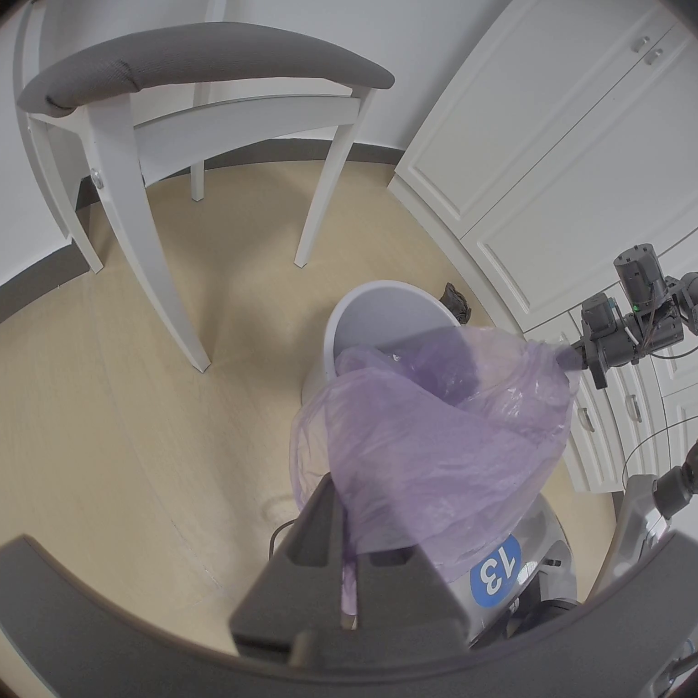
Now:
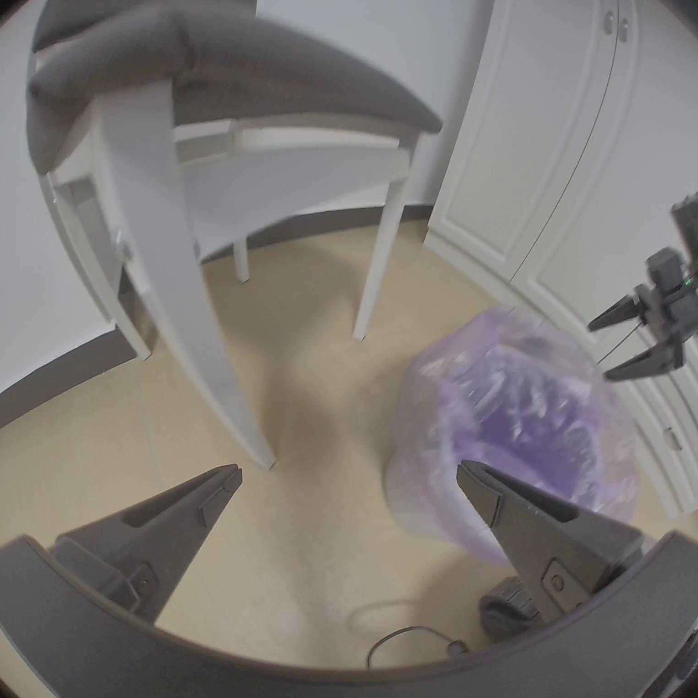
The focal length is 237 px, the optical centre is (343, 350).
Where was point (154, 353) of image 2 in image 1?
[106, 267]
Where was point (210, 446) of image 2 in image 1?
[153, 351]
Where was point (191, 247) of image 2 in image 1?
[141, 179]
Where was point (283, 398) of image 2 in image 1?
[221, 312]
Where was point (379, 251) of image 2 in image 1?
[322, 186]
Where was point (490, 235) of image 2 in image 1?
[450, 191]
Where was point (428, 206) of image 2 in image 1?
[399, 152]
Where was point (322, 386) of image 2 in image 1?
[258, 303]
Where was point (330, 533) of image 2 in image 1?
[250, 430]
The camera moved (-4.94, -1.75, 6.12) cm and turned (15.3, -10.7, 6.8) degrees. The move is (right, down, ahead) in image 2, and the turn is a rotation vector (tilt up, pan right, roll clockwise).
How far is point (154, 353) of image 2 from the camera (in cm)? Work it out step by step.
Same point in image 1: (106, 267)
Lens distortion: too large to triangulate
Depth ≈ 44.6 cm
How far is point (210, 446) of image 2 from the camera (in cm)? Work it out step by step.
Same point in image 1: (153, 351)
Lens distortion: too large to triangulate
Depth ≈ 35.8 cm
